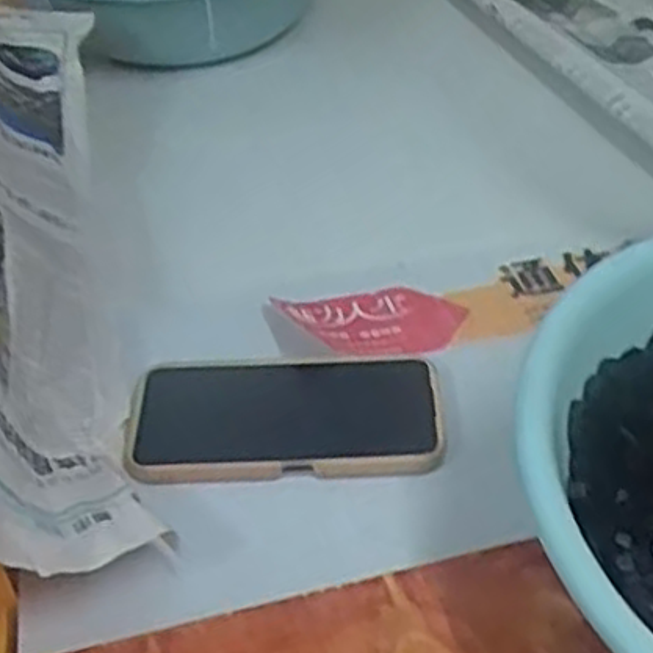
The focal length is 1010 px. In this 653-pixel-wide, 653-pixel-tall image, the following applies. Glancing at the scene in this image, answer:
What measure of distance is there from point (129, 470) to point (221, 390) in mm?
68

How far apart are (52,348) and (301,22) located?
0.49m

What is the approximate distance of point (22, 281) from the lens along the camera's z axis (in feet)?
1.93

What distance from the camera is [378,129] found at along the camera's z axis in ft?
3.78

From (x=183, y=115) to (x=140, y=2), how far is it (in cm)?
20.8

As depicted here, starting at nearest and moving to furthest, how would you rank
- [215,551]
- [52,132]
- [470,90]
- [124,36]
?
[215,551]
[52,132]
[124,36]
[470,90]

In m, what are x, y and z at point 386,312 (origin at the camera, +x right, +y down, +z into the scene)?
(0.037, -0.009, 0.631)

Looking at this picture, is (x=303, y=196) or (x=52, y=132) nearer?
(x=52, y=132)

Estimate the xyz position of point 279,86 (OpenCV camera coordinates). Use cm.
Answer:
(-4.8, -24.5, 102.5)

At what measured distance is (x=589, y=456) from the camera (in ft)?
1.50

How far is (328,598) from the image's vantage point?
1.516 ft

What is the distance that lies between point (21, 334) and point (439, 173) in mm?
813

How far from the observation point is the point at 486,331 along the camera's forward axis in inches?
24.62

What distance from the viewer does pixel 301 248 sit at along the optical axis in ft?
4.33

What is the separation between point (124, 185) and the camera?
1.08 meters

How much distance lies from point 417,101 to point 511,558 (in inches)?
30.06

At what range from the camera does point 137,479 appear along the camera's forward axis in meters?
0.53

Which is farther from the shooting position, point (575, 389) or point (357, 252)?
point (357, 252)

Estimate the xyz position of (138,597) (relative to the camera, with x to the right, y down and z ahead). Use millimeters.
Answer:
(-92, 133, 504)

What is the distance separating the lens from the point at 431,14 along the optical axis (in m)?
1.04

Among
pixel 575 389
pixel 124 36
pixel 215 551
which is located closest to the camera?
pixel 575 389

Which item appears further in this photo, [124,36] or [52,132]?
[124,36]

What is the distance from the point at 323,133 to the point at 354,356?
62.3 cm
